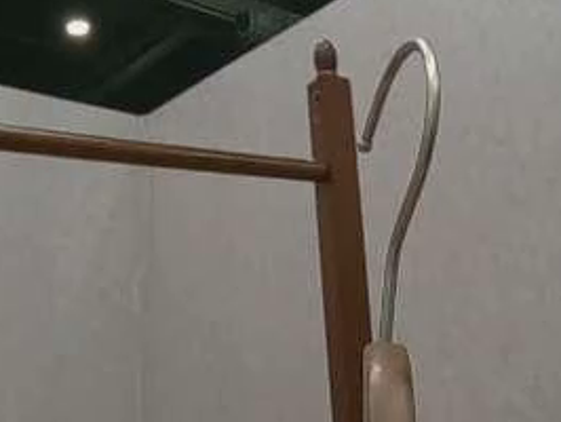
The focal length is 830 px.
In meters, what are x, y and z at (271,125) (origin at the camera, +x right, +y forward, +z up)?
(-0.022, 2.331, 0.233)

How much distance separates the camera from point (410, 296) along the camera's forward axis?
181.6 cm

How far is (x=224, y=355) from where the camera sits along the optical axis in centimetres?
237.2

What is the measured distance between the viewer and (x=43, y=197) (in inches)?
103.37

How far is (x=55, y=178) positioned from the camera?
266.5 cm

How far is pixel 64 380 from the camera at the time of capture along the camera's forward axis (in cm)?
252.4

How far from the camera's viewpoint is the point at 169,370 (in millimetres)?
2591

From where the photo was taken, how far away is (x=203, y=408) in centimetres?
242.7

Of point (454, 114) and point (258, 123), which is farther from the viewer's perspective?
point (258, 123)

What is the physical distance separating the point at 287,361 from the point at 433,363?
1.637 ft

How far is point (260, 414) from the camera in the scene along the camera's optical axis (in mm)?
2211

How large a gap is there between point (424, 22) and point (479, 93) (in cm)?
25.6

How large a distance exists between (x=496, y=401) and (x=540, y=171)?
1.538 feet

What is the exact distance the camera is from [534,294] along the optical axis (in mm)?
1579

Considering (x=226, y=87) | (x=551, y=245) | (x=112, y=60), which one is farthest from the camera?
(x=112, y=60)

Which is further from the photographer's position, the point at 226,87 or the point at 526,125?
the point at 226,87

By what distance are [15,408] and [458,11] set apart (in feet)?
5.401

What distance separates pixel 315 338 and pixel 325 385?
0.124m

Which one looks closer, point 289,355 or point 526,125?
point 526,125

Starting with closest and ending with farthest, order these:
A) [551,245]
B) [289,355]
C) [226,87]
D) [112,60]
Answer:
[551,245] → [289,355] → [226,87] → [112,60]

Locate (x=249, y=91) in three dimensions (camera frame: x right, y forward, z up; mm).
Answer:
(-83, 2435, 339)

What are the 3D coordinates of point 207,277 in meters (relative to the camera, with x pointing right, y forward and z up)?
(-0.214, 2.490, -0.202)

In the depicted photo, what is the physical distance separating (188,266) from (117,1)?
362.7 cm
